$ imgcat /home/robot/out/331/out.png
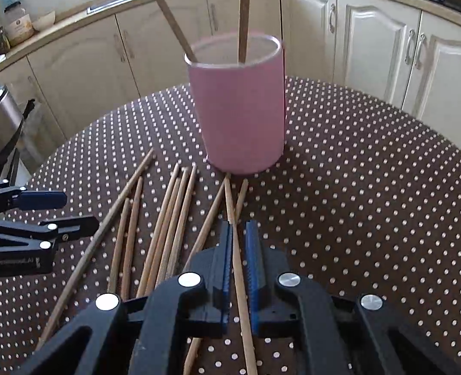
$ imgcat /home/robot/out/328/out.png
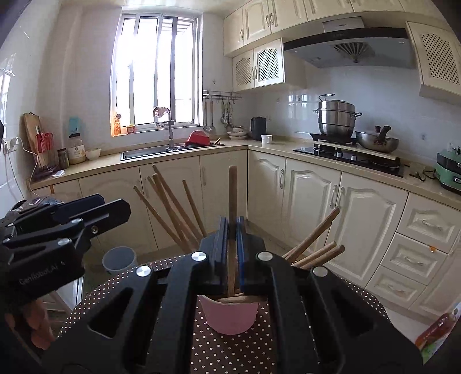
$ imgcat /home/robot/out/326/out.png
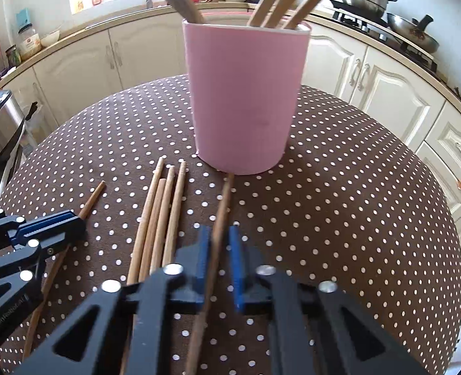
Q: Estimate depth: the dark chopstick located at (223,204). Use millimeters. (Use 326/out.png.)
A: 140
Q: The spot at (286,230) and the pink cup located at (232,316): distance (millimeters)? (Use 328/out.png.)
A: 1231
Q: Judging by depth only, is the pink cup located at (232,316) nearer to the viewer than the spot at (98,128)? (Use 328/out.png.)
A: Yes
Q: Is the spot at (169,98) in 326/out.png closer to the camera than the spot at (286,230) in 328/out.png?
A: Yes
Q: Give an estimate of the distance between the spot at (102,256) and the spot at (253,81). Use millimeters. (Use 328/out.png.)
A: 2069
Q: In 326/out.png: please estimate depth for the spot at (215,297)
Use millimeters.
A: 105
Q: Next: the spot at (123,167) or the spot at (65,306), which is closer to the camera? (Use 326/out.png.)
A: spot at (65,306)
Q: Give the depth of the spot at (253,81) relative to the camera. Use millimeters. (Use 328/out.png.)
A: 1618
